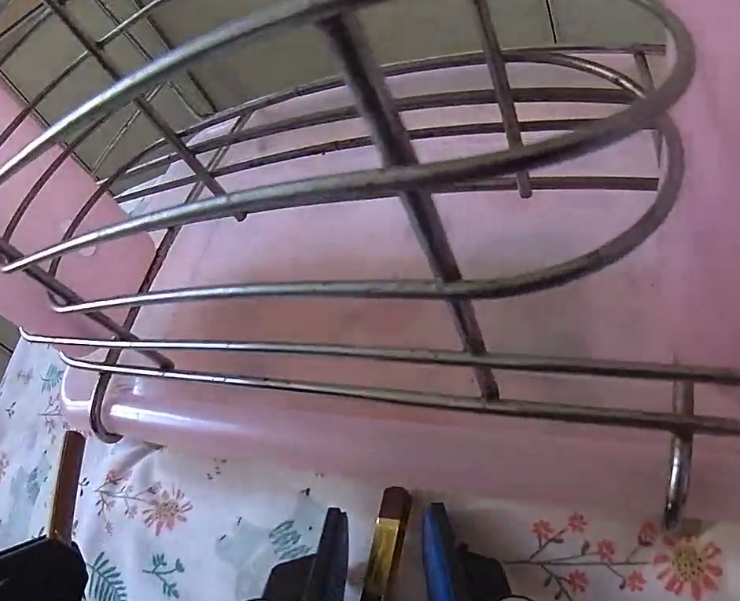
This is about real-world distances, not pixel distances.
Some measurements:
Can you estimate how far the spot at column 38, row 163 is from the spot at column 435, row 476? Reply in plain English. Measured in 3D, the distance from the spot at column 435, row 476 to the spot at column 38, row 163 is 5.9 inches.
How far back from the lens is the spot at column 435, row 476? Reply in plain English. The spot at column 435, row 476 is at a depth of 4.0 inches.
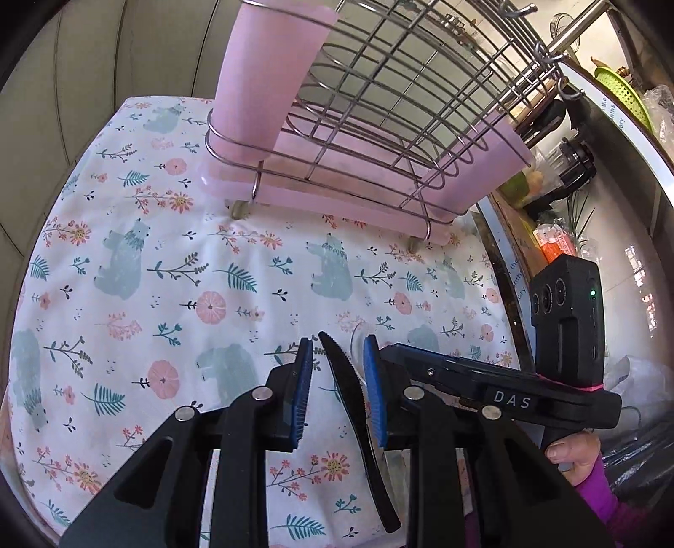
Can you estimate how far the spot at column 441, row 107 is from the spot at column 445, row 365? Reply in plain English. Measured in 3D, the distance from the spot at column 445, row 365 to the spot at column 441, row 107 is 44.5 inches.
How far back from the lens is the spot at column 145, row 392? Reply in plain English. The spot at column 145, row 392 is at a depth of 4.4 inches.
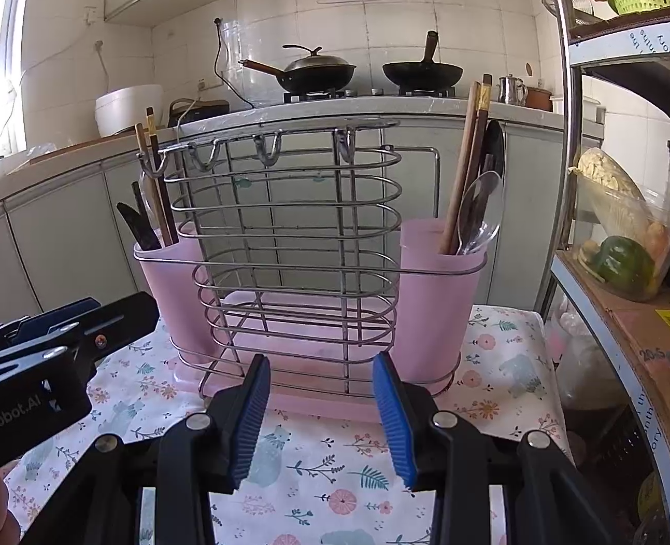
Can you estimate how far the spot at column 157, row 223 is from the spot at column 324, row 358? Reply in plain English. Measured in 3D, the distance from the spot at column 324, row 358 to the spot at column 157, row 223 is 7.8 inches.
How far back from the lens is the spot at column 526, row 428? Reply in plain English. The spot at column 526, row 428 is at a depth of 8.7 inches.
